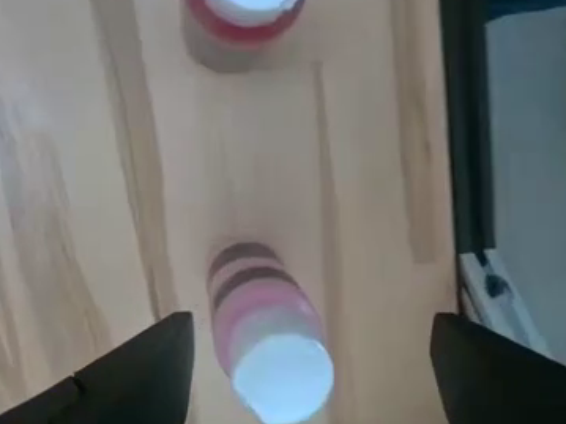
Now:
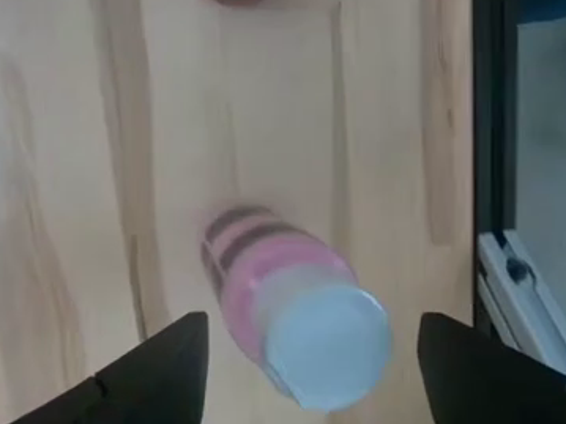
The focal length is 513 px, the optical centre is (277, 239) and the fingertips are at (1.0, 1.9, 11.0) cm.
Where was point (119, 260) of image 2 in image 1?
[139, 285]
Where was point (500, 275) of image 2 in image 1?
[479, 290]
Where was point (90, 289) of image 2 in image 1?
[117, 310]
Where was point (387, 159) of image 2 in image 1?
[369, 191]
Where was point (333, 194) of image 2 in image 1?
[321, 225]
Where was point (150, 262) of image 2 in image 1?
[165, 286]
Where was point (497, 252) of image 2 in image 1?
[477, 270]
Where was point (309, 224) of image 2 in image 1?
[299, 254]
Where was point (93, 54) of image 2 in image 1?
[111, 123]
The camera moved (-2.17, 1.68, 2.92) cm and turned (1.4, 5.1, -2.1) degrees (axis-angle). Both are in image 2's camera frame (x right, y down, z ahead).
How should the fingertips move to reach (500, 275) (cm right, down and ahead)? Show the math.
Match in image 1: (479, 290)
Lens distortion: small
With the camera's turn undone = (479, 290) rotated by (-1.4, -5.1, 2.1) degrees = (426, 307)
Disparity in x = 426 - 500 = -74 px
Pixels from centre = 426 - 277 = 149 px
Depth = (focal length * move right - pixels from centre * move ahead) / disparity = (513 * (-2.17) - 149 * 2.92) / (-74) = (-1113.21 - 435.08) / (-74) = -1548.29 / (-74) = 20.9 cm
Right of the camera = (x - centre x) * depth / focal length = (500 - 277) * 20.9 / 513 = 9.1 cm
Down from the camera = (y - centre y) * depth / focal length = (275 - 239) * 20.9 / 513 = 1.5 cm
Offset = (right, down, depth) - fingertips = (9.1, 1.5, 20.9) - (1.0, 1.9, 11.0) = (8.1, -0.4, 9.9) cm
Would closing now pinch that exact spot? no
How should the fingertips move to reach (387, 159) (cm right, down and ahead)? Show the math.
Match in image 1: (369, 191)
Lens distortion: small
With the camera's turn undone = (369, 191) rotated by (-1.4, -5.1, 2.1) degrees = (324, 207)
Disparity in x = 324 - 387 = -63 px
Pixels from centre = 324 - 277 = 47 px
Depth = (focal length * move right - pixels from centre * move ahead) / disparity = (513 * (-2.17) - 47 * 2.92) / (-63) = (-1113.21 - 137.24) / (-63) = -1250.45 / (-63) = 19.8 cm
Right of the camera = (x - centre x) * depth / focal length = (387 - 277) * 19.8 / 513 = 4.2 cm
Down from the camera = (y - centre y) * depth / focal length = (159 - 239) * 19.8 / 513 = -3.1 cm
Offset = (right, down, depth) - fingertips = (4.2, -3.1, 19.8) - (1.0, 1.9, 11.0) = (3.2, -5.0, 8.8) cm
Would closing now pinch that exact spot? no
